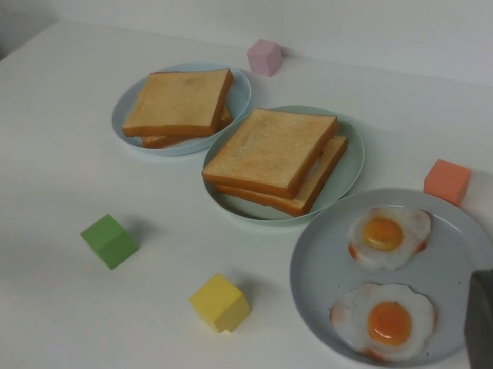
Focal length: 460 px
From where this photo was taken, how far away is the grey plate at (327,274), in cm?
Estimated at 44.2 cm.
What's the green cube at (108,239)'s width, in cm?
Something like 4.7 cm.
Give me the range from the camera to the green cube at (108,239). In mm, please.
The depth is 462 mm.
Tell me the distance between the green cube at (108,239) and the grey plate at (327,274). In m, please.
Estimated: 0.219 m.
